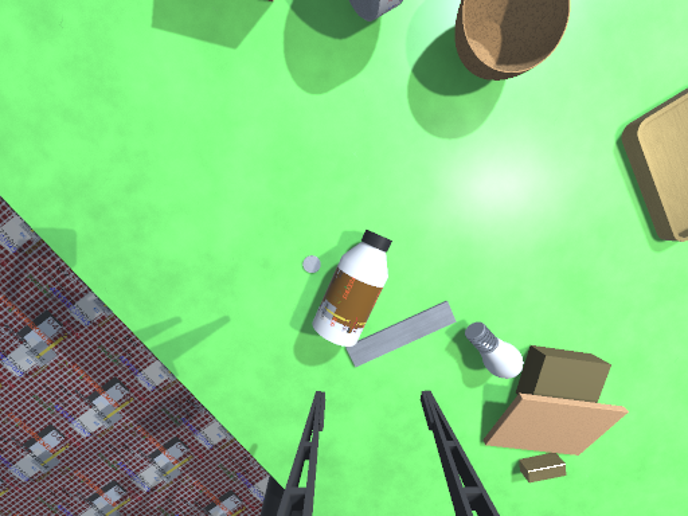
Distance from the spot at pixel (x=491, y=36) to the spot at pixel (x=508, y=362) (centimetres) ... 34.2
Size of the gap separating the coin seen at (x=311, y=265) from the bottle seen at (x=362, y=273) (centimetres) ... 2.2
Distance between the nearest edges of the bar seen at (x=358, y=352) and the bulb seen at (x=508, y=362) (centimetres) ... 1.3
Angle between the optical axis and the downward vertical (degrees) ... 11
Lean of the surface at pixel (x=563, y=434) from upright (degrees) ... 71
